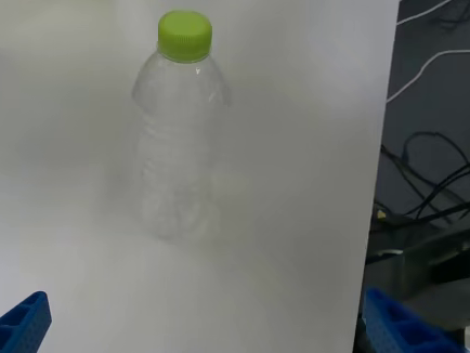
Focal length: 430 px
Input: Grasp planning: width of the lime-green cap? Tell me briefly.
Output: The true width of the lime-green cap is 3.0 centimetres.
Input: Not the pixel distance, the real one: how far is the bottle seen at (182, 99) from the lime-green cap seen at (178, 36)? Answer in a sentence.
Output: The Euclidean distance from the bottle seen at (182, 99) to the lime-green cap seen at (178, 36) measures 3.7 centimetres.
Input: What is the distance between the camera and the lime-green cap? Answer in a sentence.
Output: The photo places the lime-green cap at a depth of 23.2 centimetres.
